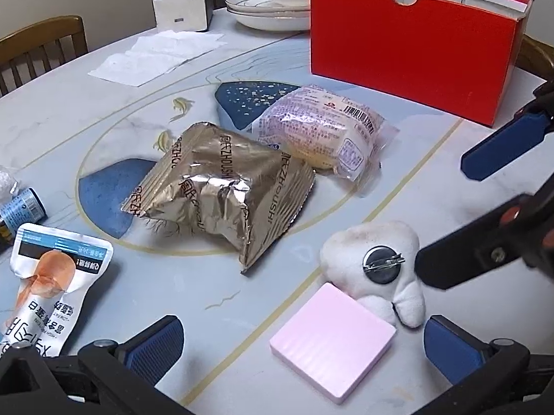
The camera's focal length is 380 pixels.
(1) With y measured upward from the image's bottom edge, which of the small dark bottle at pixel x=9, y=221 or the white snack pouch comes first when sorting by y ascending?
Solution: The white snack pouch.
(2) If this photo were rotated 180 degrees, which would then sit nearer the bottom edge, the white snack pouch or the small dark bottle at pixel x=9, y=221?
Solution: The small dark bottle.
